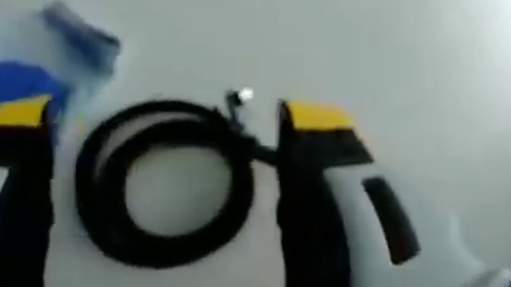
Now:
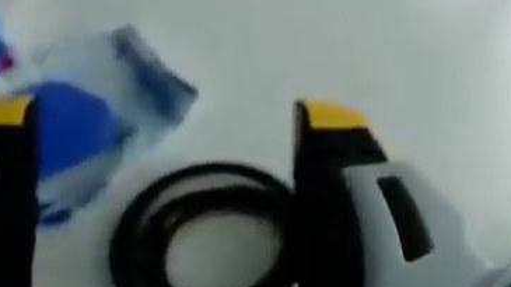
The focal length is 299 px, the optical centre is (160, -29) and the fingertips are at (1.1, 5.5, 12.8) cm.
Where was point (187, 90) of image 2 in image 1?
[111, 42]
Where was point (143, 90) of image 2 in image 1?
[74, 50]
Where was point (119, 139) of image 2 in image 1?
[61, 98]
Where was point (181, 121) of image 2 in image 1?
[111, 69]
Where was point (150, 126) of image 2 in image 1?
[86, 81]
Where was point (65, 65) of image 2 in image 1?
[3, 46]
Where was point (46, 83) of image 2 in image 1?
out of view
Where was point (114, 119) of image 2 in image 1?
[54, 82]
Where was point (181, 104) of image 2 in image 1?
[108, 55]
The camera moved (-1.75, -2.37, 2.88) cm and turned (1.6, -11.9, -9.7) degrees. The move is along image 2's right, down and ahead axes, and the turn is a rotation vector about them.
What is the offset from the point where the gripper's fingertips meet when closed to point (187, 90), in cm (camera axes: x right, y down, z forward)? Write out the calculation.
In image 1: (111, 42)
Lens distortion: too large to triangulate
Depth by eye ≈ 17.5 cm
Right of the camera ≈ 1.7 cm
Down from the camera ≈ 7.5 cm
Offset = (right, down, depth) − fingertips = (1.7, 7.5, 17.5) − (1.1, 5.5, 12.8) = (0.6, 2.0, 4.7) cm
If I closed now, would that point be between the fingertips? no
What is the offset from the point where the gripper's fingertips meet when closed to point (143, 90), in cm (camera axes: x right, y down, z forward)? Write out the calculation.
In image 1: (74, 50)
Lens distortion: too large to triangulate
Depth by eye ≈ 19.7 cm
Right of the camera ≈ -1.2 cm
Down from the camera ≈ 8.3 cm
Offset = (right, down, depth) − fingertips = (-1.2, 8.3, 19.7) − (1.1, 5.5, 12.8) = (-2.3, 2.8, 6.9) cm
If I closed now, would that point be between the fingertips? no
